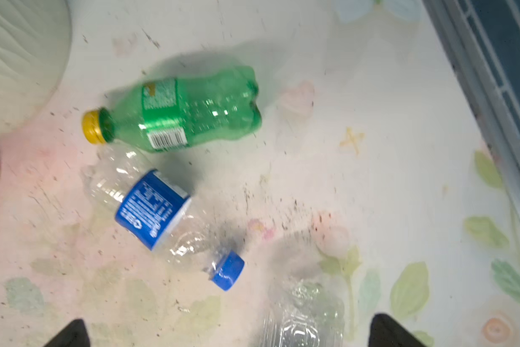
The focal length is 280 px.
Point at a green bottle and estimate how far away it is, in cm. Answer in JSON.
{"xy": [172, 113], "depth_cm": 24.0}
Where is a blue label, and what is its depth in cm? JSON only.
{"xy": [155, 203], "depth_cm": 23.6}
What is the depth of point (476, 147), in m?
0.282
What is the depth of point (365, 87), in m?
0.294
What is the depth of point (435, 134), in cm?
28.5
